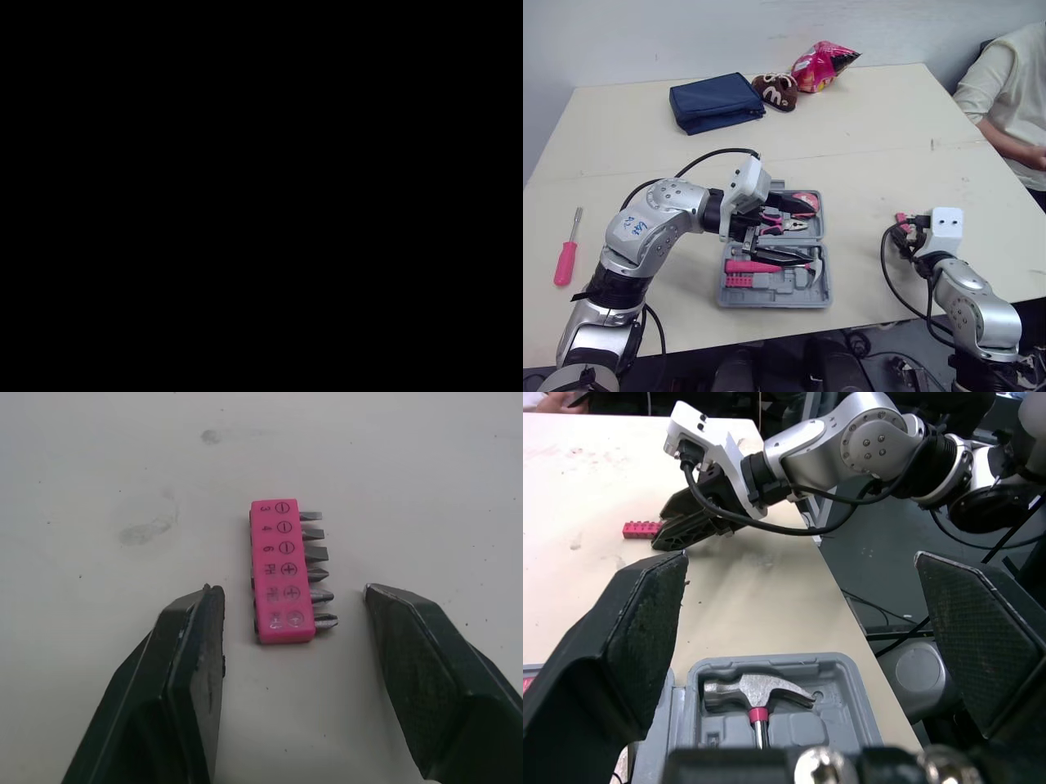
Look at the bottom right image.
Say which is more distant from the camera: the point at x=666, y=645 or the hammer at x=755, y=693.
The hammer at x=755, y=693
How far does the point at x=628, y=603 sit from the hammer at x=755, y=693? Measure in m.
0.163 meters
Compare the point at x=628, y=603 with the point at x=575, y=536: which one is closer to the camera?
The point at x=628, y=603
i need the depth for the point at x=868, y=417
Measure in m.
0.248 meters
